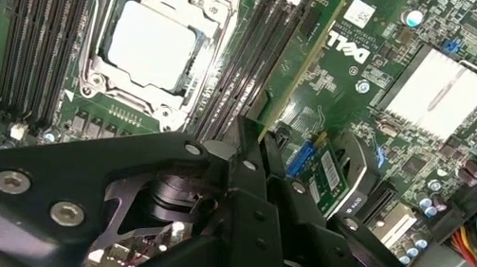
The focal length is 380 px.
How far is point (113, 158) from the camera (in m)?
0.092
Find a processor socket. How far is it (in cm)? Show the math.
Location: (159, 31)
Opposite edges: (93, 13), (217, 63)
Span in the image = sqrt((217 - 93)^2 + (63 - 13)^2) = 134 px
True span: about 7.6 cm
Depth = focal length * true span / span in the image = 380 * 7.6 / 134 = 21.6 cm
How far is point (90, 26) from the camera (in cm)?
21.6
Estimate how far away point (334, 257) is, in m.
0.091
